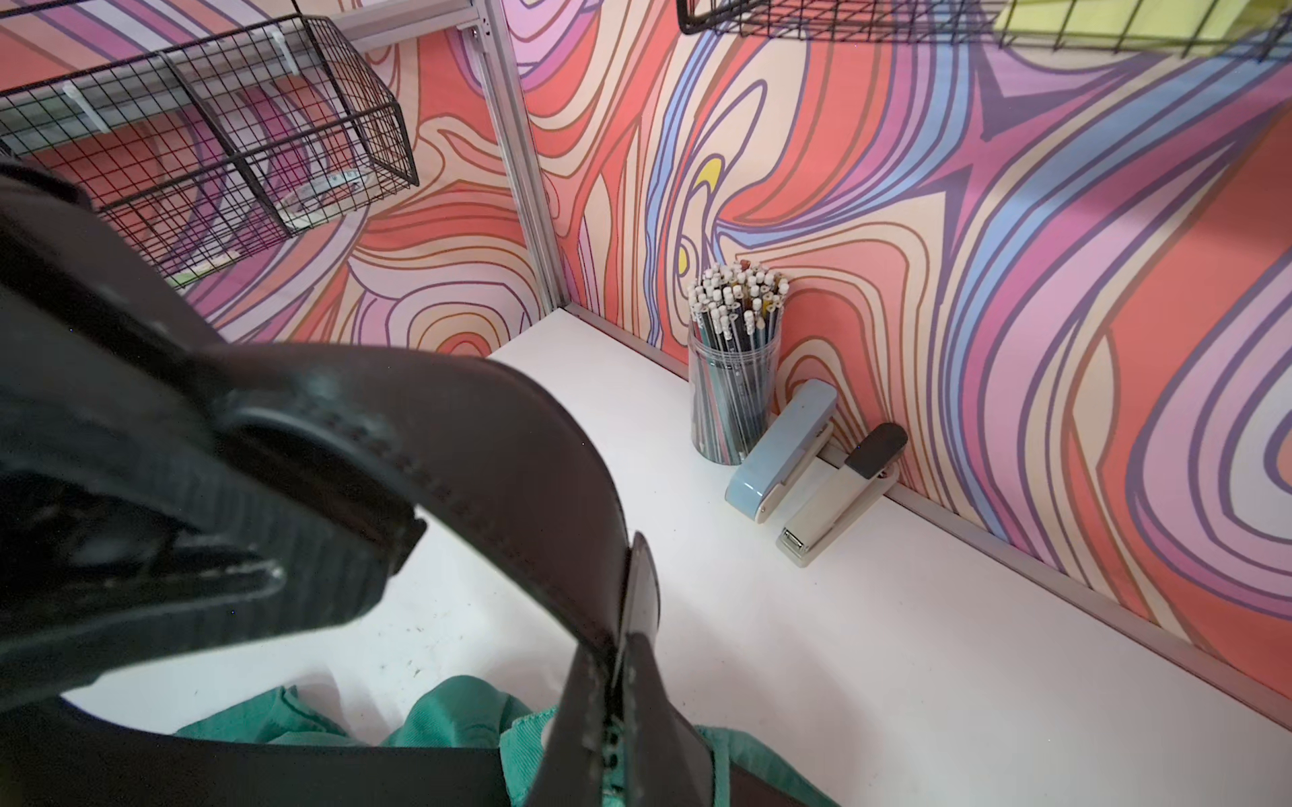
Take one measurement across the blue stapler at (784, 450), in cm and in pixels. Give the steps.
Physical span ~ 15.3 cm
Opposite edges: (739, 510), (833, 388)
Apparent span = sqrt((833 - 739)**2 + (510 - 388)**2) = 154 px
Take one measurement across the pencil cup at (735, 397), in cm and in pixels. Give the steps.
Physical span ~ 8.0 cm
Opposite edges: (692, 397), (772, 398)
Apparent span = sqrt((772 - 692)**2 + (398 - 397)**2) = 80 px
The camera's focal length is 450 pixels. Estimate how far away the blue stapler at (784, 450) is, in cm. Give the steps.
Depth = focal length * physical span / apparent span = 450 * 15.3 / 154 = 44.7 cm
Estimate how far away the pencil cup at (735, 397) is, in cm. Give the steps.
Depth = focal length * physical span / apparent span = 450 * 8.0 / 80 = 45.0 cm
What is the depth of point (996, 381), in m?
0.368
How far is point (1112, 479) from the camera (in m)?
0.342
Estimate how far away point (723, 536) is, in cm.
44.5
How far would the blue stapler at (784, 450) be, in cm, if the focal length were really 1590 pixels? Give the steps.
Depth = focal length * physical span / apparent span = 1590 * 15.3 / 154 = 158.0 cm
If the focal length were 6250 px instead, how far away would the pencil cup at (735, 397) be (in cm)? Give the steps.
Depth = focal length * physical span / apparent span = 6250 * 8.0 / 80 = 625.0 cm
